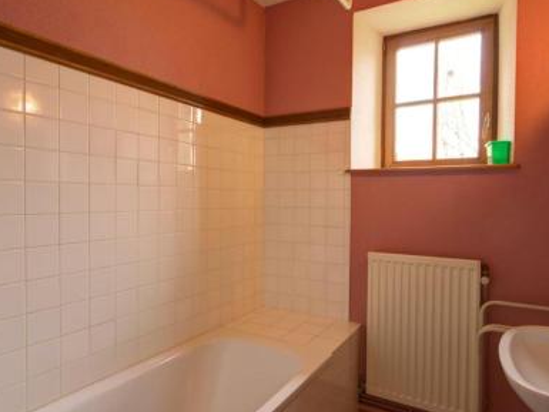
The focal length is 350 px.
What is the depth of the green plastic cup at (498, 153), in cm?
161.4
